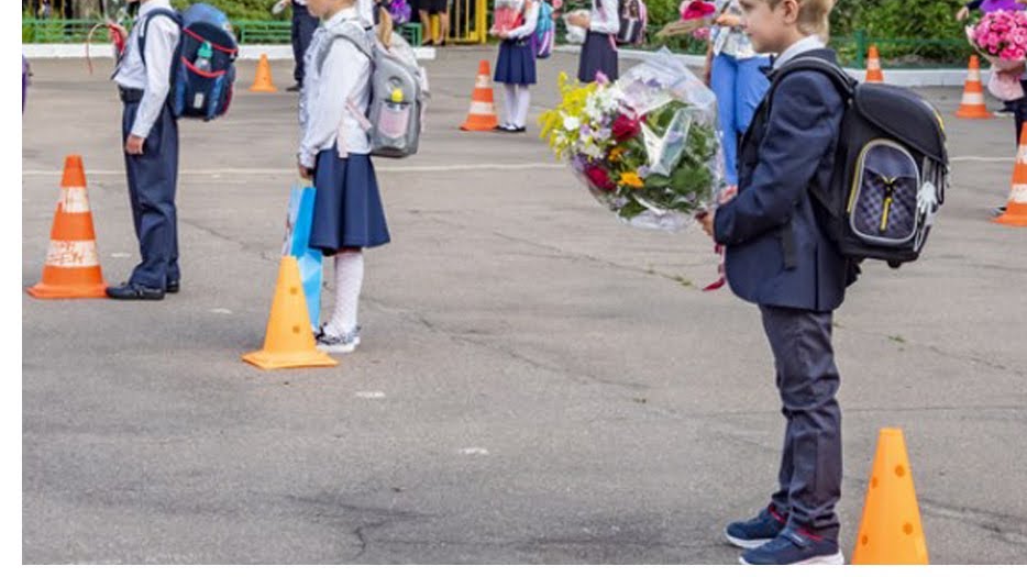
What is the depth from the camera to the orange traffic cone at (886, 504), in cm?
584.4
